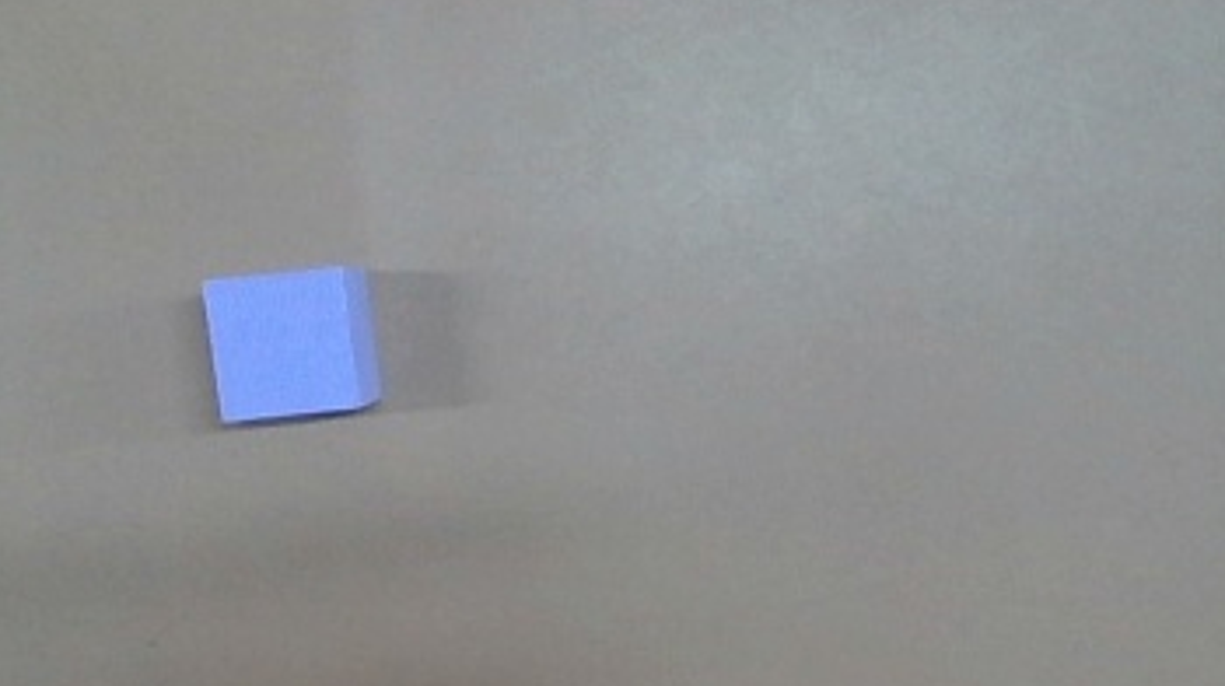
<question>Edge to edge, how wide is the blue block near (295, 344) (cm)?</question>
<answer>6.6</answer>
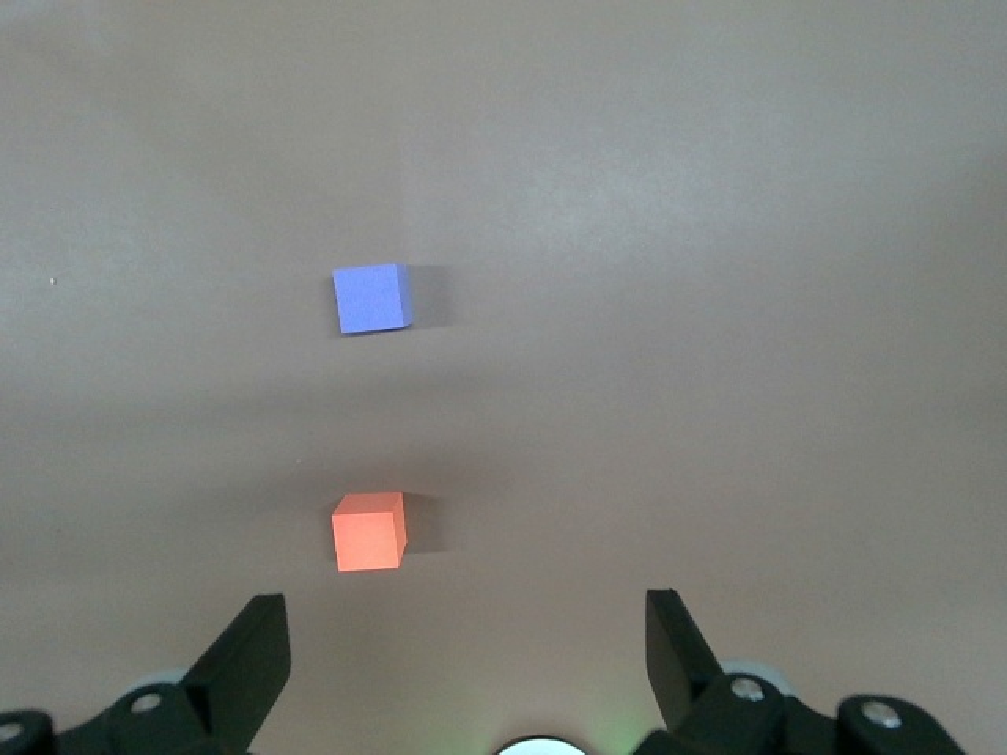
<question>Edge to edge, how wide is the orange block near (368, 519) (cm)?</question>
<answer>7.1</answer>
